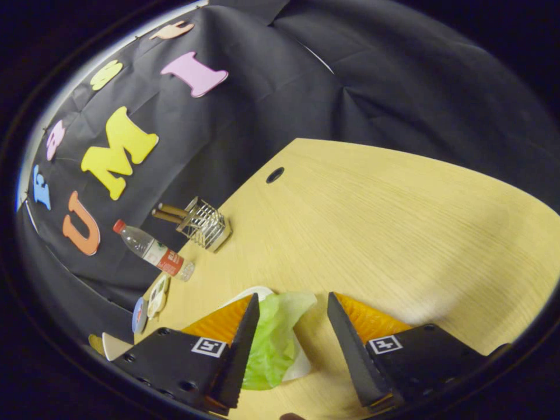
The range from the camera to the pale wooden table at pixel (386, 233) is 6.4 inches.
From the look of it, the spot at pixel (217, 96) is 22.0 inches from the camera.
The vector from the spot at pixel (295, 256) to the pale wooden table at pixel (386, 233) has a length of 4.4 inches.
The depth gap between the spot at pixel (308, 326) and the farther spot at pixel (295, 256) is 3.2 inches.
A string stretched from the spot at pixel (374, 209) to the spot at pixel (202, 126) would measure 26.7 inches.
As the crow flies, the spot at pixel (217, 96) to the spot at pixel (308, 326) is 31.3 inches.
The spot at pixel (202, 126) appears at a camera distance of 23.5 inches.
